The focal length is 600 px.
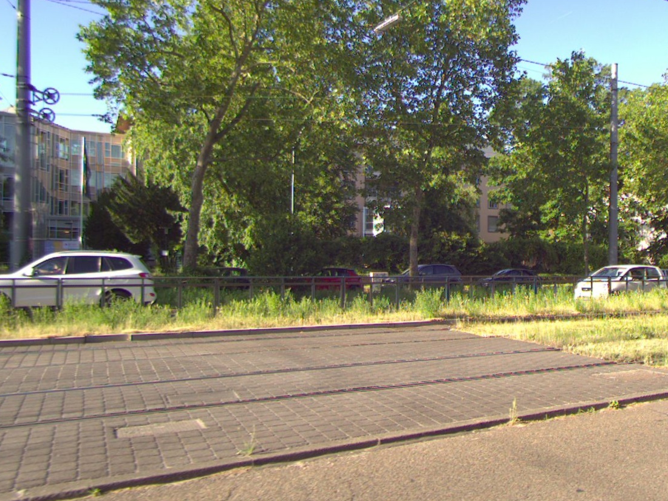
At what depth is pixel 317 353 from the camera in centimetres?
840

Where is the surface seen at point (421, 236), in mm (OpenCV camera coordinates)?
(6646, -1024, 44531)

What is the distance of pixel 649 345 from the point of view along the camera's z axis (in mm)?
8453

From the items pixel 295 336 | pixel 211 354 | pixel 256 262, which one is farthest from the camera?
pixel 256 262

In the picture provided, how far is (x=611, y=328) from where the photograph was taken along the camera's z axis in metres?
10.5

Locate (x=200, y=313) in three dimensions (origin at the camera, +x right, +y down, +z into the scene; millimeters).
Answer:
(-2557, 1194, 12180)

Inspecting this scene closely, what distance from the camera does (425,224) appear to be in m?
44.7

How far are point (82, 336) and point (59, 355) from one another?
1.92m

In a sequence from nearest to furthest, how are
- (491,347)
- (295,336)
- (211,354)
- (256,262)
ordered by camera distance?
(211,354)
(491,347)
(295,336)
(256,262)

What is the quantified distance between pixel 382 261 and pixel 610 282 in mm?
23996

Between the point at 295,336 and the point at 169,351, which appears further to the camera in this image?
the point at 295,336

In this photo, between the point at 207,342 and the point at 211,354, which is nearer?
the point at 211,354

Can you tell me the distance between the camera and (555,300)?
1504 centimetres

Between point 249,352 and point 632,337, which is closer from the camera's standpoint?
point 249,352

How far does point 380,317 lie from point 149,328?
4439 mm

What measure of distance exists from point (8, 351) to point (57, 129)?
72299 mm

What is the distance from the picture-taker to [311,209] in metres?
60.8

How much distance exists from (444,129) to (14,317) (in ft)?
67.5

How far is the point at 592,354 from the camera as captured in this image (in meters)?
8.11

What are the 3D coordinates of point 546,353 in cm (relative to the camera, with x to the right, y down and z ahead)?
(298, 140, 808)

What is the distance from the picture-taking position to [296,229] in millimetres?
22945

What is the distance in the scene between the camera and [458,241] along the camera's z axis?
1732 inches

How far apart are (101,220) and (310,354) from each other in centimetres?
5854
